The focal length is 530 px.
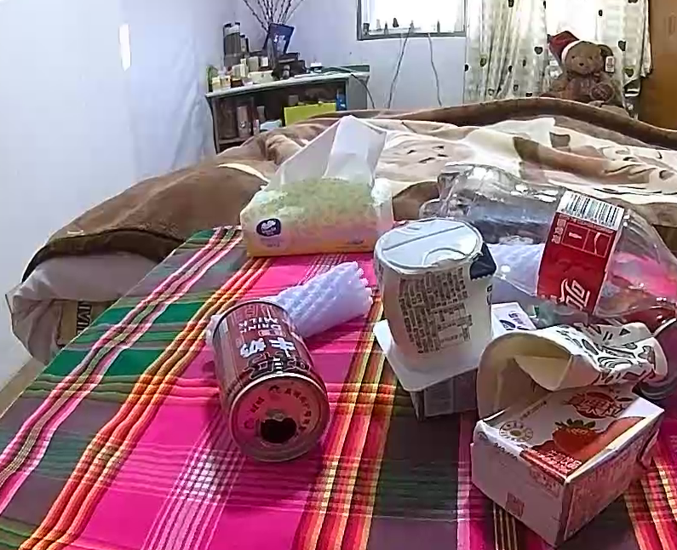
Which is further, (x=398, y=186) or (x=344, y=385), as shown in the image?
(x=398, y=186)

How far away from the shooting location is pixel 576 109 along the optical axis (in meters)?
1.53

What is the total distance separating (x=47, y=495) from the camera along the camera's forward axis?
23.8cm

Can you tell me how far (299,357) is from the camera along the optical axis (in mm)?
244

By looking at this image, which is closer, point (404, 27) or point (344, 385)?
point (344, 385)

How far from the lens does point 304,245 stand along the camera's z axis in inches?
19.61

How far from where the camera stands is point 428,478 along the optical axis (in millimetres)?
218

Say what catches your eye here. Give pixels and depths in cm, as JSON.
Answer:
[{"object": "red can", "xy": [269, 379], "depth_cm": 22.9}, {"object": "crumpled paper wrapper", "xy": [570, 358], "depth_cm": 18.8}, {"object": "white cup", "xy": [433, 302], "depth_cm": 22.7}, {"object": "tissue pack", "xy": [314, 213], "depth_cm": 48.7}, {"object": "strawberry carton", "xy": [565, 455], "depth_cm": 17.4}]

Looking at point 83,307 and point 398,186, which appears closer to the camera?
point 83,307

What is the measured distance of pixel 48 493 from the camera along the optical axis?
23.9 centimetres

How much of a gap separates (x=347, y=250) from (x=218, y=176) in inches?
15.89

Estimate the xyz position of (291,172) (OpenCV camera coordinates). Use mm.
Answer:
(-48, -102, 514)

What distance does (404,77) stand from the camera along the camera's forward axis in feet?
8.79

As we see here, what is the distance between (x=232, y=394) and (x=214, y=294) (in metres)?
0.23

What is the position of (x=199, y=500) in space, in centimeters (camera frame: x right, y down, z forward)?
(-6.8, 9.9, 22.3)

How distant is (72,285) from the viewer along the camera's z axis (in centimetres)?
74.3

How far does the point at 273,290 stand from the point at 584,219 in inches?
10.46

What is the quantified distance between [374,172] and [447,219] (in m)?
0.26
